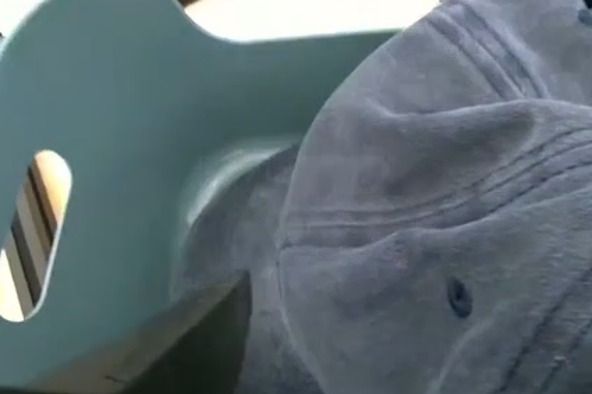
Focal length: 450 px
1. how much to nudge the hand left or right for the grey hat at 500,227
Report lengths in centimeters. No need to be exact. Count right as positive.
2
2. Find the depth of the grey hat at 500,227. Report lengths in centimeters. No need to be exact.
8
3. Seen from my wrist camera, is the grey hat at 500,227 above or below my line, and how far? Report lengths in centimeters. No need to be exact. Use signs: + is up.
2
